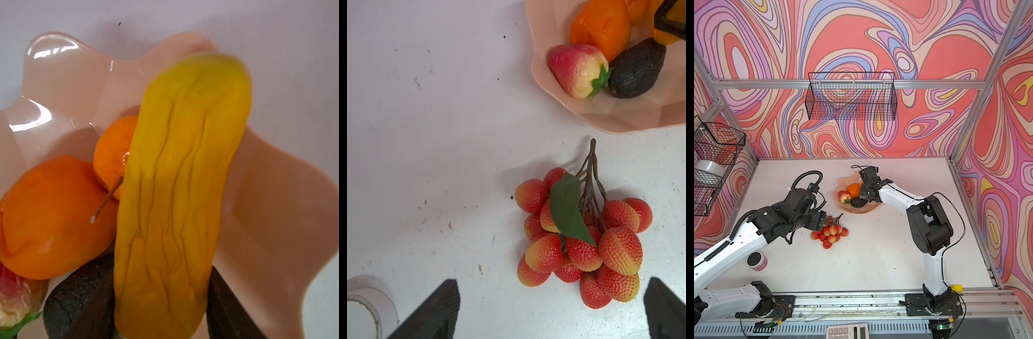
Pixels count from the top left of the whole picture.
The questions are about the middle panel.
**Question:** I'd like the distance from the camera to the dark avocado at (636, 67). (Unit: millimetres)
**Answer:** Around 242 millimetres

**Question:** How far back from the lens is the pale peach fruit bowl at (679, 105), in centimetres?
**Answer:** Around 23.8 centimetres

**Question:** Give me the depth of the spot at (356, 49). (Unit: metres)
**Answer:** Around 0.389 metres

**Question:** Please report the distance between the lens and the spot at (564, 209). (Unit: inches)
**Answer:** Around 8.2 inches

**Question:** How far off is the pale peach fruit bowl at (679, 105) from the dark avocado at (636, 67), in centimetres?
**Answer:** Around 6.4 centimetres

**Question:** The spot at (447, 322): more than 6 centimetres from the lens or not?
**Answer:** Yes

